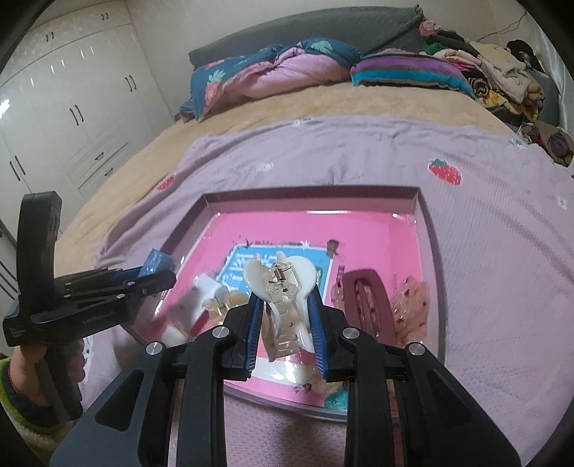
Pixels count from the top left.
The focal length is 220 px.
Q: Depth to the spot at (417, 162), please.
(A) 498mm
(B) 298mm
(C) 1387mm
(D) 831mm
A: (B) 298mm
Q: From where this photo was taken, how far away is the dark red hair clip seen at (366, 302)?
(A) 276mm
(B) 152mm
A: (B) 152mm
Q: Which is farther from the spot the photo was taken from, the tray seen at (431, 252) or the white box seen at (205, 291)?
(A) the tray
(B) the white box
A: (B) the white box
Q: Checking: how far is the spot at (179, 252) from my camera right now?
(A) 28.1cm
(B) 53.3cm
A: (A) 28.1cm
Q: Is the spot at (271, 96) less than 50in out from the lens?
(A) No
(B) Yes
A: (B) Yes
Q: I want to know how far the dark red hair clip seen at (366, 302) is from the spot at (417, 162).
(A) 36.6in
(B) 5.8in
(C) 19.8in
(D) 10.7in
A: (D) 10.7in
